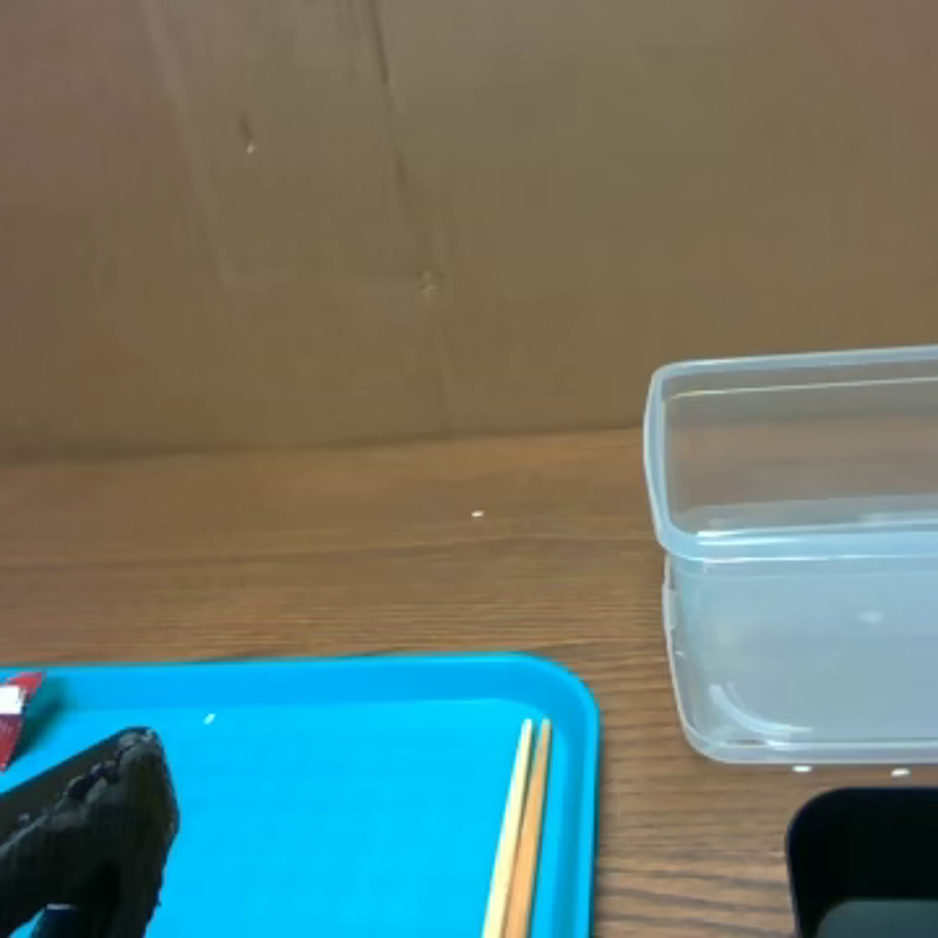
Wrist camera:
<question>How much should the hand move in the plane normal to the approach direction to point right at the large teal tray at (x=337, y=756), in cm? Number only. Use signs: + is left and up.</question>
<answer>[+10, -19]</answer>
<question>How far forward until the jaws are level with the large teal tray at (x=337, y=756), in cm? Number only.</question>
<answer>20</answer>
